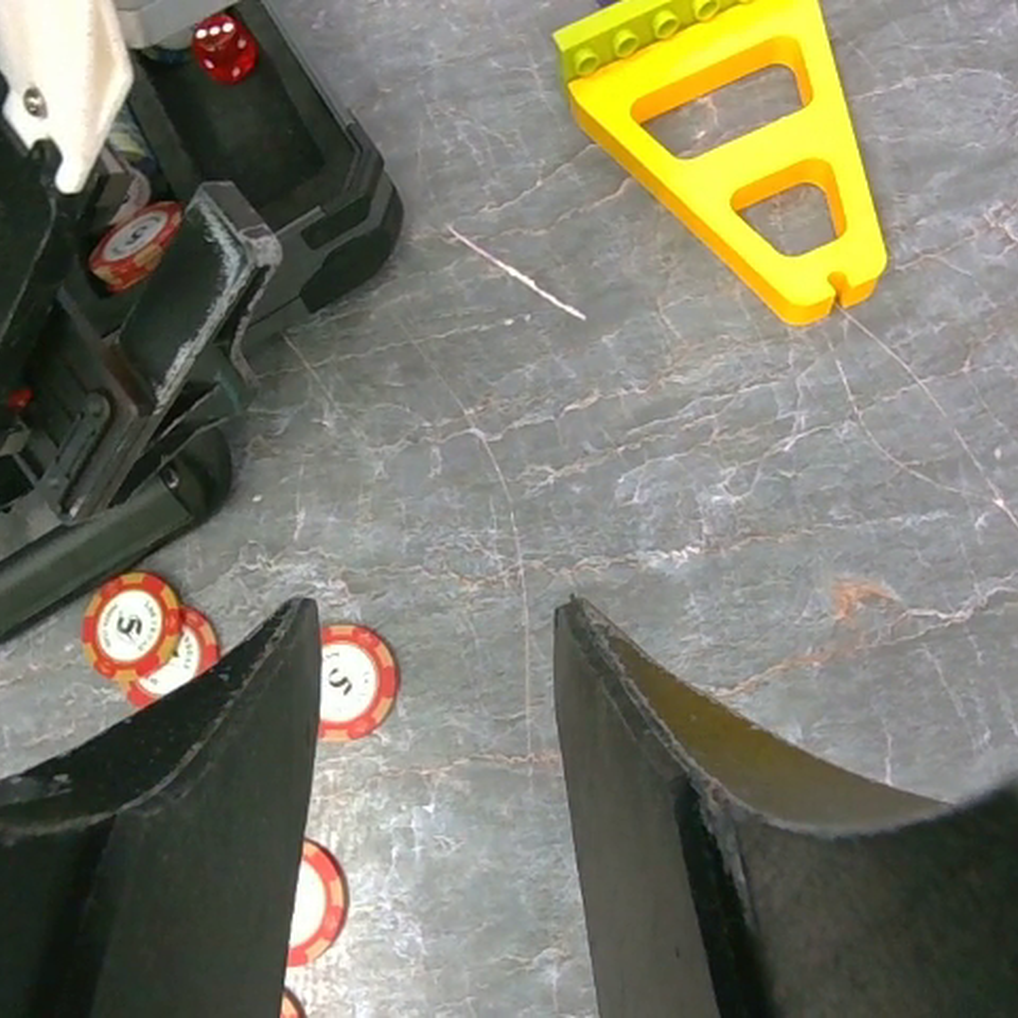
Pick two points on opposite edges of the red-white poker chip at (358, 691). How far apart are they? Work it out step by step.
Real size ≈ 3.9 cm
Opposite edges: (357, 740), (361, 625)
Size in pixels = √((361 − 357)² + (740 − 625)²) = 115 px
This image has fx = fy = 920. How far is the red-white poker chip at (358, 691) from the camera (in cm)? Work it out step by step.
Distance = focal length × real size ÷ size in pixels = 920 × 3.9 ÷ 115 = 31.2 cm
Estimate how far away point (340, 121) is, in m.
0.32
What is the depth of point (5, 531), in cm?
36.4
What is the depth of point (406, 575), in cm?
32.3
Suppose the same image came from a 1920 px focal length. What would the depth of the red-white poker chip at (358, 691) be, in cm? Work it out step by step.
Distance = focal length × real size ÷ size in pixels = 1920 × 3.9 ÷ 115 = 65.1 cm
